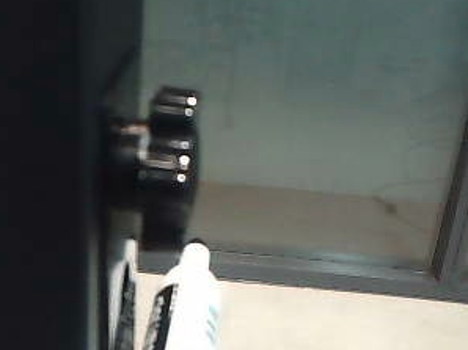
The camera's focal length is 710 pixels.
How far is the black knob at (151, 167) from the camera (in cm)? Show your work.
Real span ≈ 1.1 cm
Edge pixels: (112, 167), (197, 168)
Apparent span = √((197 - 112)² + (168 - 167)²) = 85 px
Depth = focal length × real span / apparent span = 710 × 1.1 / 85 = 9.2 cm
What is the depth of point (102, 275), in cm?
9.2
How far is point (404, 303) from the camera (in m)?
1.948
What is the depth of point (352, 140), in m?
1.800
